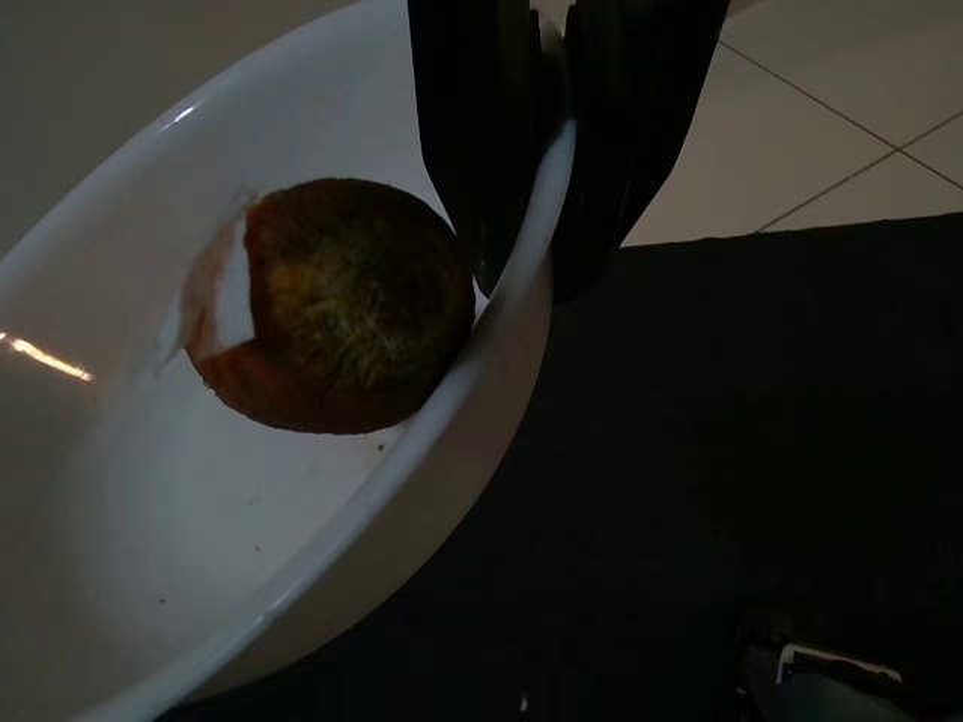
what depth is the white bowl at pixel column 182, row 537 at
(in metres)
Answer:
Roughly 0.139 metres from the viewpoint.
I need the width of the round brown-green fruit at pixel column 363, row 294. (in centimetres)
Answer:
Something like 2.7 centimetres.
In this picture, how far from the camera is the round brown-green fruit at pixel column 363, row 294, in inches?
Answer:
2.8 inches, roughly.
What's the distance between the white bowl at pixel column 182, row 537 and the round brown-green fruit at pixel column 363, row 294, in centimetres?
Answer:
The distance is about 10.1 centimetres.
